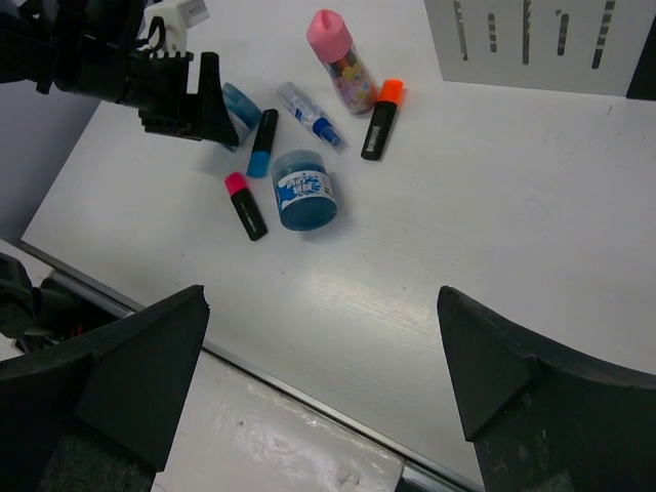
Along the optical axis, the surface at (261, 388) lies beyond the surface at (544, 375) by 35.8 cm.
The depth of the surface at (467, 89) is 46.0 cm.
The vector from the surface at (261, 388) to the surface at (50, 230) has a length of 52.1 cm.
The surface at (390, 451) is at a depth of 36.5 cm.
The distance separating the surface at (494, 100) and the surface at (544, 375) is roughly 43.3 cm.
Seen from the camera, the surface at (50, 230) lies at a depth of 69.0 cm.
